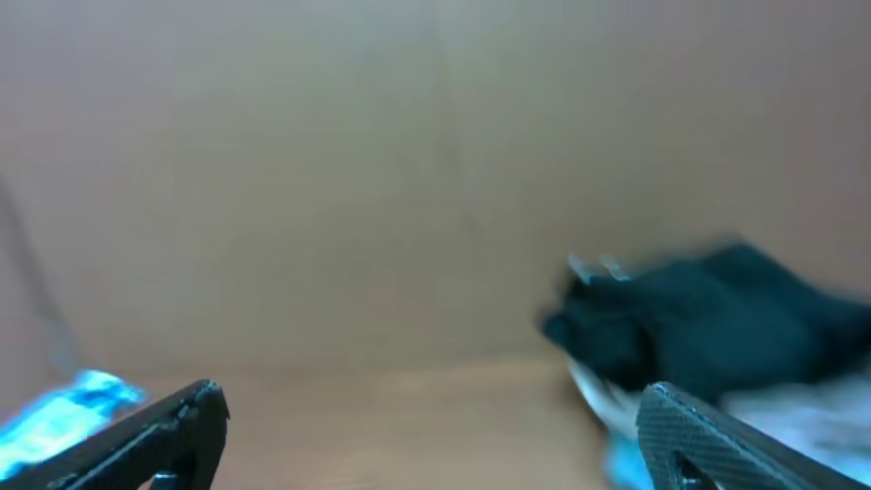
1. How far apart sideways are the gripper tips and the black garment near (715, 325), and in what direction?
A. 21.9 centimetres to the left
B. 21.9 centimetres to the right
B
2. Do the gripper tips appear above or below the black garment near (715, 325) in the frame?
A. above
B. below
B
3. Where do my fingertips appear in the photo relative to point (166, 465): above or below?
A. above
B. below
A
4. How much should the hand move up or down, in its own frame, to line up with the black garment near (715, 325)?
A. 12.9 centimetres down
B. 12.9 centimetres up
A
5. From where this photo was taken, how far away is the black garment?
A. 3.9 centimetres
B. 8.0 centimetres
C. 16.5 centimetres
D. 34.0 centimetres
D
